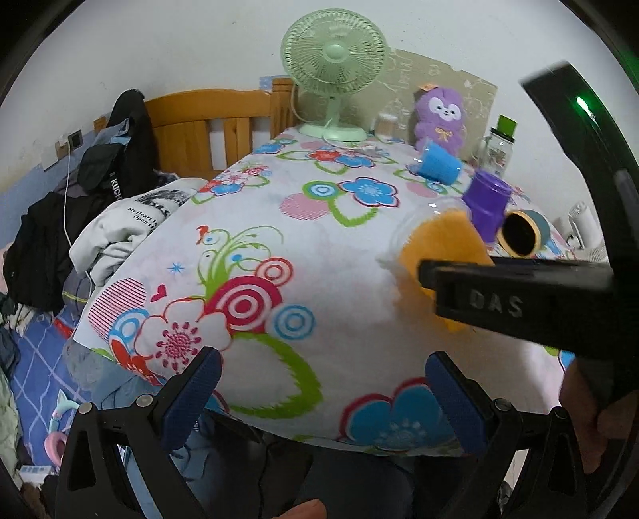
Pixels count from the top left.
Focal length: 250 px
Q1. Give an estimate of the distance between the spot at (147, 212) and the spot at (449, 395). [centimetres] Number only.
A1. 49.1

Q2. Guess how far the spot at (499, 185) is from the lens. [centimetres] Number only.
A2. 20.9

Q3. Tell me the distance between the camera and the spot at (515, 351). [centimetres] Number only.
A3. 15.3

